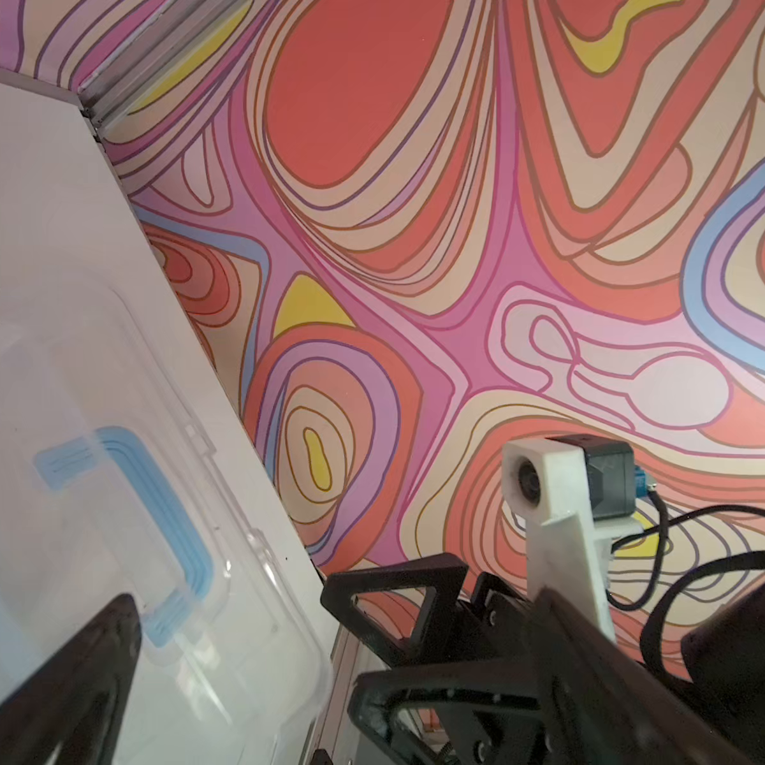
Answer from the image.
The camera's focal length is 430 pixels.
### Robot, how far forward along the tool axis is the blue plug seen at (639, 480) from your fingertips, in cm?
8.8 centimeters

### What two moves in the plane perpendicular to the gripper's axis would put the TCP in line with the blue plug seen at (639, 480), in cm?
13.9 centimeters to the right; 3.7 centimeters down

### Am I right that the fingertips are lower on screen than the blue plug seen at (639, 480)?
yes

